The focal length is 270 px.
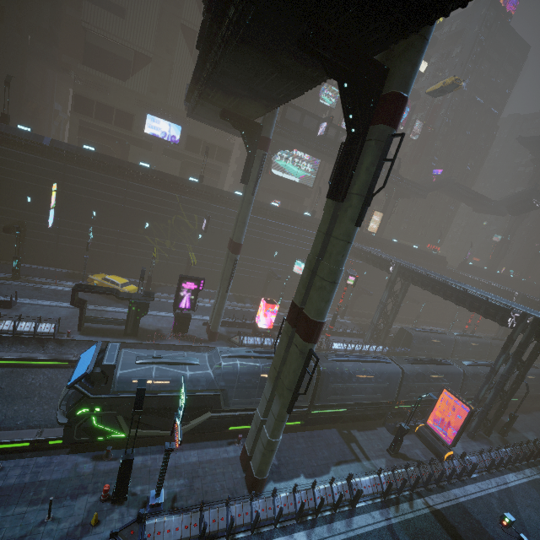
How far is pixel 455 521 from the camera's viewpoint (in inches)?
626

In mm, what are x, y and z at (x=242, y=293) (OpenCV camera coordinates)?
(-4237, 3585, 41719)

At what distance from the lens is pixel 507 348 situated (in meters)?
22.4

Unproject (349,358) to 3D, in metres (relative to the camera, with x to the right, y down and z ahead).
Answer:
(5.95, 6.58, 20.16)

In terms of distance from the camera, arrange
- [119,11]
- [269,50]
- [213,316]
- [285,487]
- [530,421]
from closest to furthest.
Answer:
[269,50]
[285,487]
[213,316]
[530,421]
[119,11]

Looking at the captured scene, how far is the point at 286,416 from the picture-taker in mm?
12945

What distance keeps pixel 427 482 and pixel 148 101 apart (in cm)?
5741

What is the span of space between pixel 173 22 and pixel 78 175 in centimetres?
2894

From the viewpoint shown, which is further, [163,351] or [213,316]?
[213,316]

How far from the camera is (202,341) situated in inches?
1030

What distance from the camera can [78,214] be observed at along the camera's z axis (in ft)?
102

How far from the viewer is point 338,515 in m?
14.3

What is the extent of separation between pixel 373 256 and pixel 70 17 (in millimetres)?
54105

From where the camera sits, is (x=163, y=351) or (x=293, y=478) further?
(x=163, y=351)

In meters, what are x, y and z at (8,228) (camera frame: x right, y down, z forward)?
(-25.37, -4.06, 26.23)

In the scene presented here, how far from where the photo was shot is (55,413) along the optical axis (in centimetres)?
1622

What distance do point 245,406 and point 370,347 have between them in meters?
23.6

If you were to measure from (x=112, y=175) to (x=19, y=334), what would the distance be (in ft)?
63.5

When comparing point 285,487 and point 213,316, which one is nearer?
point 285,487

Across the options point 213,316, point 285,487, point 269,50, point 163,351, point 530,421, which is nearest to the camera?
point 269,50

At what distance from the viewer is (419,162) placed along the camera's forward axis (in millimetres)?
58719

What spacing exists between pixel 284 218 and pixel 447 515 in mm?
34088

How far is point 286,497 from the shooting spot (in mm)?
13703
